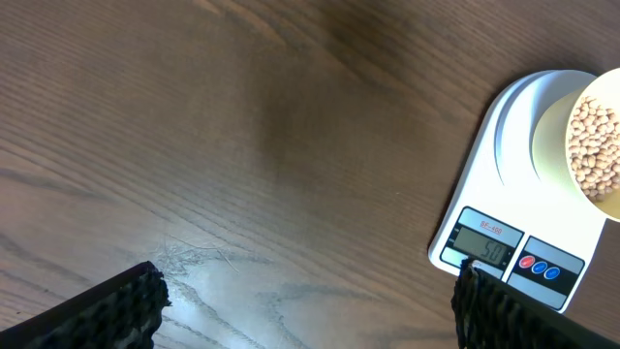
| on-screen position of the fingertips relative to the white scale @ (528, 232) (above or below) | Below. |
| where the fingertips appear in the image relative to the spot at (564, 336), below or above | Above. |
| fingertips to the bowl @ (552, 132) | 0.250m. |
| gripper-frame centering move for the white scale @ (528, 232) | Right 0.200m and down 0.101m. |
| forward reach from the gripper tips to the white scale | 0.165m. |
